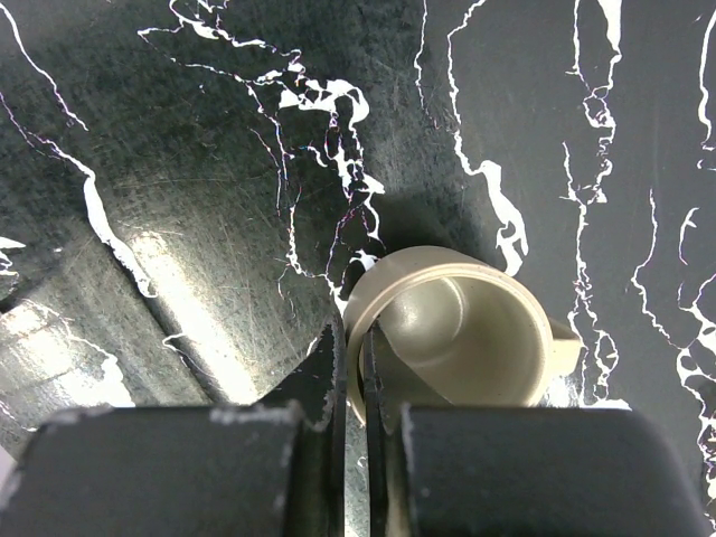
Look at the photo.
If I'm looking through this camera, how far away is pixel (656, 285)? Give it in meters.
0.204 meters

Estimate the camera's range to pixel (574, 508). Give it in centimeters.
2.9 centimeters

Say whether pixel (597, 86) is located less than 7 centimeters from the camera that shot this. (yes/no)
no

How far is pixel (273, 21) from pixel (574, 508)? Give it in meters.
0.155 meters

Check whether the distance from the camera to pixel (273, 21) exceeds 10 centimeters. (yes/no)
yes

